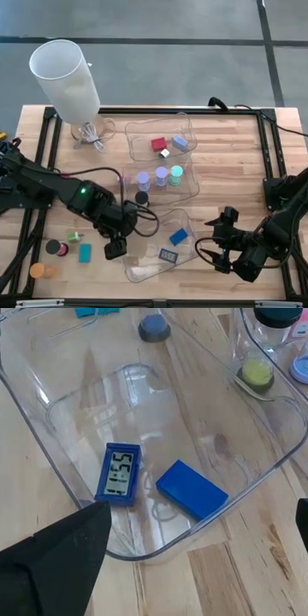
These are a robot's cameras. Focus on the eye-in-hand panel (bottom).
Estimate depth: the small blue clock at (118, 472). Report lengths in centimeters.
26.9 cm

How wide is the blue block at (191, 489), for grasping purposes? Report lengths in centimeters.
3.6 cm

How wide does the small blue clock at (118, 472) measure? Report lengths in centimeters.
3.7 cm

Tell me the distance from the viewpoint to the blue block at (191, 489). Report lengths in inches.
10.2 in

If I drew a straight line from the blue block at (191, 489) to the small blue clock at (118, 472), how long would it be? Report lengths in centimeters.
7.3 cm

